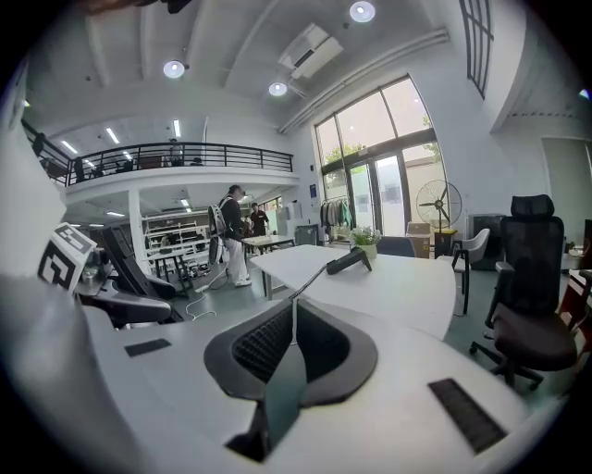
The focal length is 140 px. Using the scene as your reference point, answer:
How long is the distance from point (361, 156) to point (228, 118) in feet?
15.087

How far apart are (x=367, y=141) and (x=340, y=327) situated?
4.510 meters

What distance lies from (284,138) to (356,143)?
303.1cm

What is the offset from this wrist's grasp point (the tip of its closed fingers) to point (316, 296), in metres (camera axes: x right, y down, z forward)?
(0.075, 0.167, 0.345)

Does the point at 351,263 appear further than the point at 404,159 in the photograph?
No

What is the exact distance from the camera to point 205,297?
5.989 ft

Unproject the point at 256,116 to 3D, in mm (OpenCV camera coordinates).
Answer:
(-1509, -4346, 4222)

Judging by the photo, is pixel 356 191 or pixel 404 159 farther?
pixel 356 191

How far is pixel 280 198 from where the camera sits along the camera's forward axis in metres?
6.158

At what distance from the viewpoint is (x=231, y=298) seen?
182.0cm

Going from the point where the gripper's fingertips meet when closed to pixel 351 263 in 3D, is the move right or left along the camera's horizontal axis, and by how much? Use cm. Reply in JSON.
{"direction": "right", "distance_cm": 24.3}

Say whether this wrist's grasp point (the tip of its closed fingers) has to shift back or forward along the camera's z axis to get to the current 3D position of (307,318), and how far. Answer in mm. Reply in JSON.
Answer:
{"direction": "back", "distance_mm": 23}

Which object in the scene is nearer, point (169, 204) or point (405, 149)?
point (405, 149)

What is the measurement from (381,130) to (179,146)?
18.446ft

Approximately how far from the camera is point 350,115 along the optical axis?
3404 mm

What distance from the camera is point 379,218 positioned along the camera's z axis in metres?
3.425

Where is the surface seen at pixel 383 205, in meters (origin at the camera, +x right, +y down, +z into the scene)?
(2.282, -0.702, 3.323)

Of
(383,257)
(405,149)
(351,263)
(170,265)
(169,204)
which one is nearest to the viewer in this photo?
(351,263)

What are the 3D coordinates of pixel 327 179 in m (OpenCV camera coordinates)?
(1.046, -1.813, 4.513)

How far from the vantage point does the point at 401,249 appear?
78.3cm

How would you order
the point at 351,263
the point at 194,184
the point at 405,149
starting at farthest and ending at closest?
the point at 194,184 > the point at 405,149 > the point at 351,263

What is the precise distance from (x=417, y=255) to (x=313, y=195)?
353.5cm

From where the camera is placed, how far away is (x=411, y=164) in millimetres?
2571

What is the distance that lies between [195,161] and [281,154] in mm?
3022

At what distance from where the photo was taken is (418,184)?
2535 mm

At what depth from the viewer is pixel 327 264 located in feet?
2.207

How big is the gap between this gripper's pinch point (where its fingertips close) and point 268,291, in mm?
1129
